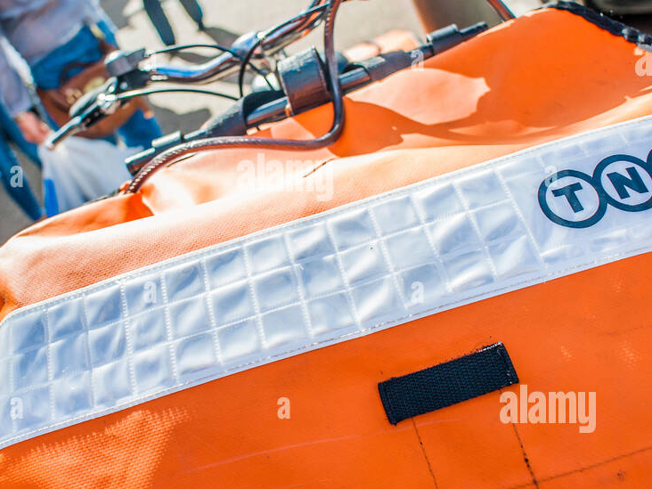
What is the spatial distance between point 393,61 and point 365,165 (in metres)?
0.50

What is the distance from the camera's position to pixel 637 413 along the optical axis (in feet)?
3.09

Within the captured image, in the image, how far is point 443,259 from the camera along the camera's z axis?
1043mm

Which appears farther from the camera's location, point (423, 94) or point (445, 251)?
point (423, 94)

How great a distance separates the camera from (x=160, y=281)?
1087 millimetres

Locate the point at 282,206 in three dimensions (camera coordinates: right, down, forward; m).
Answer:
(-0.09, -0.08, 1.12)

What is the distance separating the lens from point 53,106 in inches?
120

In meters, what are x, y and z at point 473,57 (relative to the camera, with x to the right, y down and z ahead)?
(0.35, -0.44, 1.35)

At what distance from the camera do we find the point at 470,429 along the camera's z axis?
95cm

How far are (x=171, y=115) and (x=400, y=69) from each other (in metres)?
4.22

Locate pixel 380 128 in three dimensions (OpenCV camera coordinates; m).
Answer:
(0.12, -0.27, 1.30)

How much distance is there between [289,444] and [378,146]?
66 centimetres

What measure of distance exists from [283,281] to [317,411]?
0.24 meters

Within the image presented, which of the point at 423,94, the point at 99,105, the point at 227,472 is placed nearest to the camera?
the point at 227,472

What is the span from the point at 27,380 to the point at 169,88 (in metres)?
1.02

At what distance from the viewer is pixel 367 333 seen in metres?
1.00

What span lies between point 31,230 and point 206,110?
4.23 m

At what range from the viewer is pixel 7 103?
2.77 meters

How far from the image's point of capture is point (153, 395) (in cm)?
99

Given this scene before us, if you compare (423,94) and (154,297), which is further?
(423,94)

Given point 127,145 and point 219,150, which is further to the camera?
point 127,145

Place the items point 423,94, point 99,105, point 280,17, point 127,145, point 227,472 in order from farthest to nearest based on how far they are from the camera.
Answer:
point 280,17, point 127,145, point 99,105, point 423,94, point 227,472

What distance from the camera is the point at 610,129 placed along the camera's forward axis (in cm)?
113
